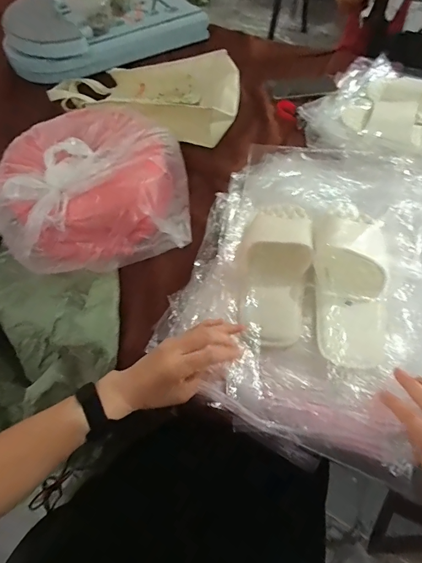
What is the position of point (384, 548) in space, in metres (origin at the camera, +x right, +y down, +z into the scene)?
(0.434, 0.667, 0.897)

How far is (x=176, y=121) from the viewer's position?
0.74m

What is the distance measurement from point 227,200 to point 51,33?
0.81 metres

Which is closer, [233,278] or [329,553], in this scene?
[233,278]

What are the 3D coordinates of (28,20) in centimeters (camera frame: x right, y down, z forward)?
(-48.1, -68.9, 95.6)

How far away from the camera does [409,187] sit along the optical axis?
0.57 meters

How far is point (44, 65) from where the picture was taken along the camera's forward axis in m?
0.86

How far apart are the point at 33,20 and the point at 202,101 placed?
1.823 feet

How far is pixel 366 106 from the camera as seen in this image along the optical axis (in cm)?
79.4

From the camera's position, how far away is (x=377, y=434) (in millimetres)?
433

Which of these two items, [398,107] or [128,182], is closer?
[128,182]

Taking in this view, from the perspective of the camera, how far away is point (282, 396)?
0.46 meters

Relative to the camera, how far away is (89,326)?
0.55 meters

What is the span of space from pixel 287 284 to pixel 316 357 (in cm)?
11.2

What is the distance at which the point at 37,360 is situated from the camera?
2.154ft

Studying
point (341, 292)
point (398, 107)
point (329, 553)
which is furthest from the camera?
point (329, 553)

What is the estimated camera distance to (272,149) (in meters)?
0.65

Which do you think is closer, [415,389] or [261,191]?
[415,389]

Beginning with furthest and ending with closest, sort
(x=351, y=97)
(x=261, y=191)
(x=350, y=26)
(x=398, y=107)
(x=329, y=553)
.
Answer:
(x=350, y=26)
(x=329, y=553)
(x=351, y=97)
(x=398, y=107)
(x=261, y=191)

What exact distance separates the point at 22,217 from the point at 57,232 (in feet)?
0.22

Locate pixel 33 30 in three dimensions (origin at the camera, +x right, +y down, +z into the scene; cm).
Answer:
(-48.0, -67.9, 97.8)

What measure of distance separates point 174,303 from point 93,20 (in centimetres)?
81.1

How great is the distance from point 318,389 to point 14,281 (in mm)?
517
